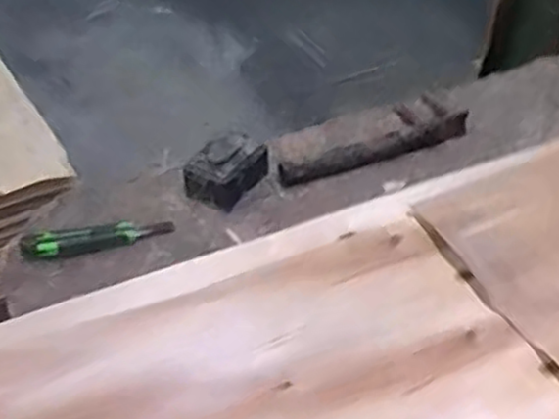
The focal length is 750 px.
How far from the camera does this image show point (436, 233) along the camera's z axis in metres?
0.930

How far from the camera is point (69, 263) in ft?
3.108

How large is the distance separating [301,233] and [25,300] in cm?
33.8

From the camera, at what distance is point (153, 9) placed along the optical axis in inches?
107.48

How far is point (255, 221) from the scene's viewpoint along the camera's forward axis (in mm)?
1017

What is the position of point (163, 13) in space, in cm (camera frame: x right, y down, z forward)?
(-41.4, -70.4, 270.1)

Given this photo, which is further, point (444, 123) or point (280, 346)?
point (444, 123)

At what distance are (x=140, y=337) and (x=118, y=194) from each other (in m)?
0.293

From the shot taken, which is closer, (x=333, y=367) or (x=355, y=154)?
(x=333, y=367)

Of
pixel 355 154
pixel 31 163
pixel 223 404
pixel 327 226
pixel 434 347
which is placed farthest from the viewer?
pixel 31 163

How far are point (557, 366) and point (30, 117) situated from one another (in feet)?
4.258

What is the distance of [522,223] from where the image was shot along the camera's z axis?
933 millimetres

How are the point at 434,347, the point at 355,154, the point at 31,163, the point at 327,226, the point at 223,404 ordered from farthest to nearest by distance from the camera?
the point at 31,163, the point at 355,154, the point at 327,226, the point at 434,347, the point at 223,404

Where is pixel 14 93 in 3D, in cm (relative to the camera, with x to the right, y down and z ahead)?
(-60.7, -26.6, 173.2)

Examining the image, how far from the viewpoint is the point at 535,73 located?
4.211 ft

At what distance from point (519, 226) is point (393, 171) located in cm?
22.2

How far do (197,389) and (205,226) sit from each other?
0.295m

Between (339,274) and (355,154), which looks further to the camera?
(355,154)

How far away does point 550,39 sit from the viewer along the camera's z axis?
1416 mm

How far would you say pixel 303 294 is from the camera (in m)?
0.852

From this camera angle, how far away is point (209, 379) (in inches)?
29.96

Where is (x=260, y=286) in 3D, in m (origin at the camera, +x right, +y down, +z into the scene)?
(-0.021, 0.088, 0.857)

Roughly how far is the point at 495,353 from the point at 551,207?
231 mm
